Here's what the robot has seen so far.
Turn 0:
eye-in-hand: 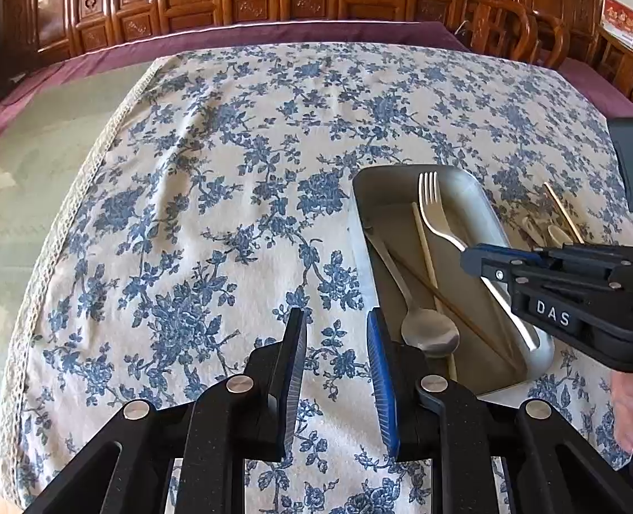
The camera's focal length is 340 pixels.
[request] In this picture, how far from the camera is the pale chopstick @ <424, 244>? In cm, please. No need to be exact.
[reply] 31 centimetres
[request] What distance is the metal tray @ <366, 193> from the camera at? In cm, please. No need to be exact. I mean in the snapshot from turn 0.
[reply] 32 centimetres
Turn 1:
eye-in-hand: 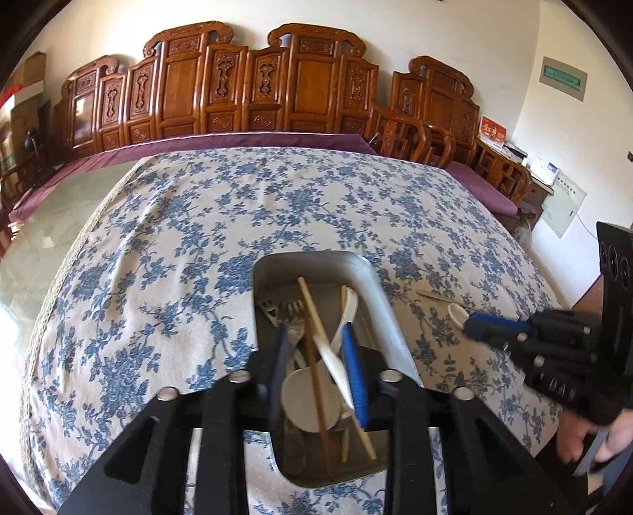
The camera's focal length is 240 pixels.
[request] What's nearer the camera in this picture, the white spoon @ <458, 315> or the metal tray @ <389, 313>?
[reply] the metal tray
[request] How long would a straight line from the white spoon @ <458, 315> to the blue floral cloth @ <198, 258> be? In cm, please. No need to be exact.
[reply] 35 centimetres
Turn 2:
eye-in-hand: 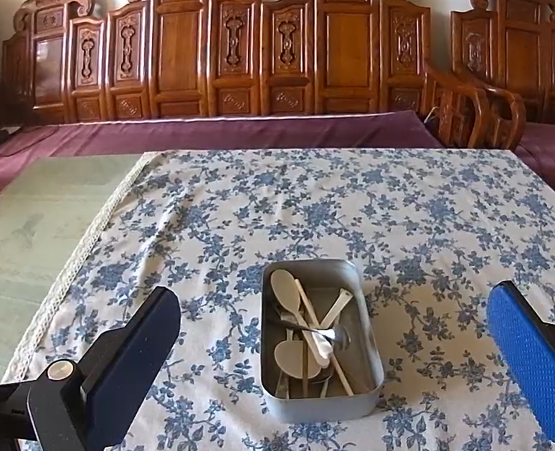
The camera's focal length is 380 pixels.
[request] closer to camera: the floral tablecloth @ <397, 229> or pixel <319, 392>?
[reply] pixel <319, 392>
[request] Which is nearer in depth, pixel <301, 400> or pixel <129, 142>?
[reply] pixel <301, 400>
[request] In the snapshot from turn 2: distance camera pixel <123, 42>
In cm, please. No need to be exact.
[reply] 146 centimetres
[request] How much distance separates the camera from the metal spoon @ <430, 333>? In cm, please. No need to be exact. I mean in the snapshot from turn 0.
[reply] 24 centimetres
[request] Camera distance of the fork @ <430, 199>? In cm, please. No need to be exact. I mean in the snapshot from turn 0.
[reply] 31 centimetres
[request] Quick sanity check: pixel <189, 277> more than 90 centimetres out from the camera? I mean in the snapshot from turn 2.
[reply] no
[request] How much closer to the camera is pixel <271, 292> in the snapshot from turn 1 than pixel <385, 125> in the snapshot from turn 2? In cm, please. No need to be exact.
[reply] 108 centimetres
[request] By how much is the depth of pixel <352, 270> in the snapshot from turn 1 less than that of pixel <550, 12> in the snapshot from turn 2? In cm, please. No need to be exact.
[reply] 96 centimetres
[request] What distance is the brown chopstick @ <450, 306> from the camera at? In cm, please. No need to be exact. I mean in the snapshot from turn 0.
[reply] 28 centimetres
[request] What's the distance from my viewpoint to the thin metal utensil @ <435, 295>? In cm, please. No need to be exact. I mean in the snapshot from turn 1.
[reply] 31 centimetres
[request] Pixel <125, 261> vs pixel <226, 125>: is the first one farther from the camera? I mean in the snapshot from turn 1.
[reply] no
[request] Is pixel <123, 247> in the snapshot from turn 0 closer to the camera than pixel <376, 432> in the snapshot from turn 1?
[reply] no
